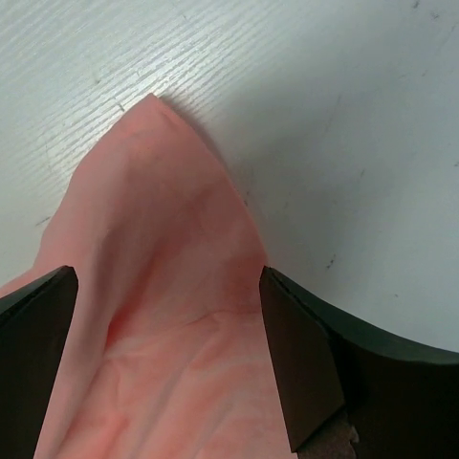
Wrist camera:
lens-to-cloth located at (165,377) distance: 23.2 centimetres.
